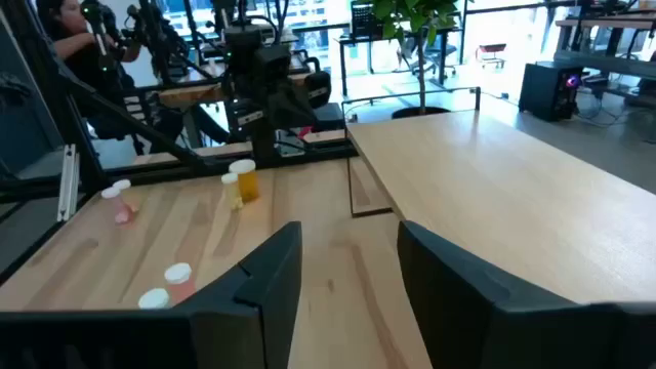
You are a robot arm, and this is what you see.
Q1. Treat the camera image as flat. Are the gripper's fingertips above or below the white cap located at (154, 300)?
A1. above

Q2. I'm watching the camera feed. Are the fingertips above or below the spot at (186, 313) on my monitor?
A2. above

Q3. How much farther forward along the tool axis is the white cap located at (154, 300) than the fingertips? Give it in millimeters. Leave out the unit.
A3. 163

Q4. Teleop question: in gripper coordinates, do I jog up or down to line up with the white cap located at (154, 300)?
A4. down

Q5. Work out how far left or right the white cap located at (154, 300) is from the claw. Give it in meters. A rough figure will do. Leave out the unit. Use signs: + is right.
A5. -0.18

